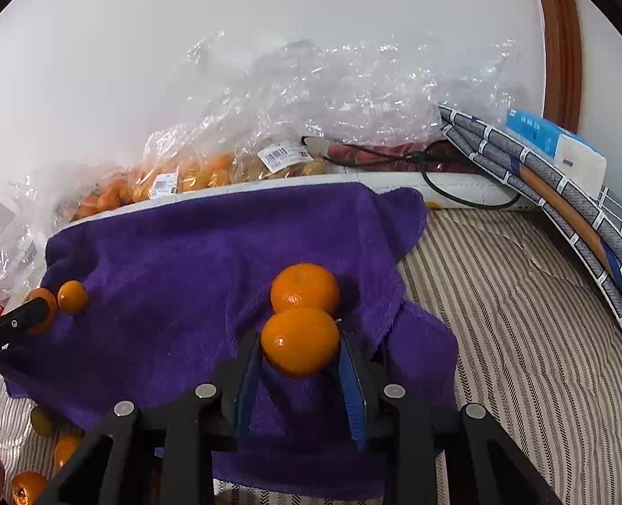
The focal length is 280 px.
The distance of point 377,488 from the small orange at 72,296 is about 27.3 cm.
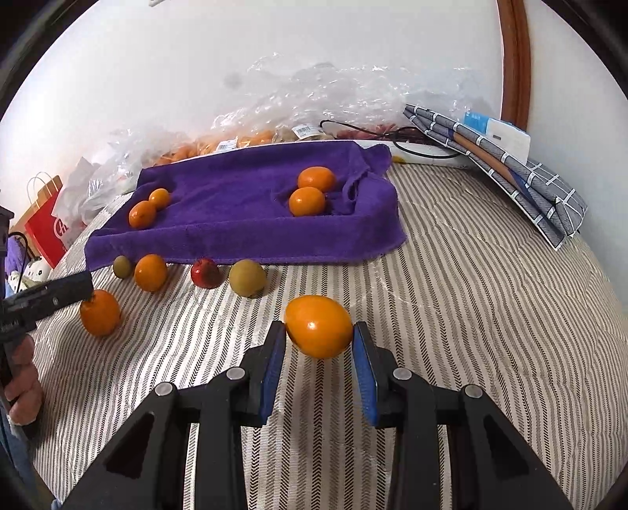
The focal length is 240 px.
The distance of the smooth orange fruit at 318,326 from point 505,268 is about 17.8 cm.
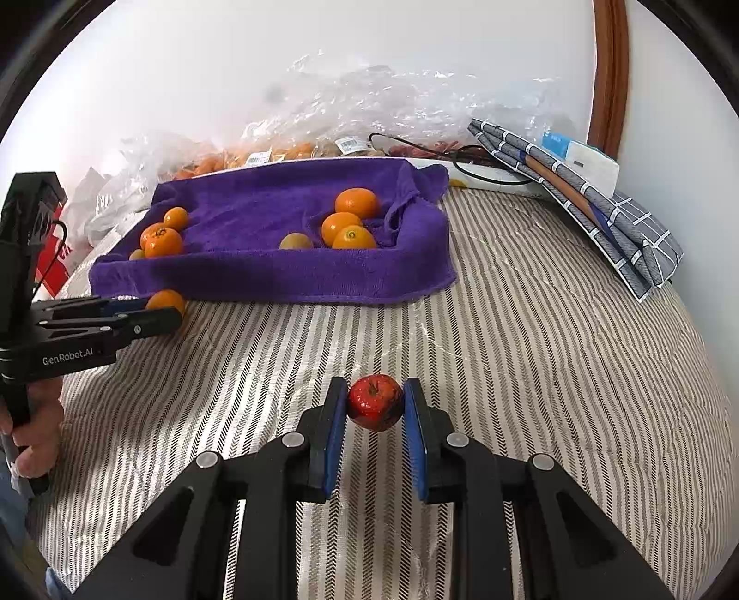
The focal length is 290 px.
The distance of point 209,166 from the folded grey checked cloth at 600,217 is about 58.4 cm.
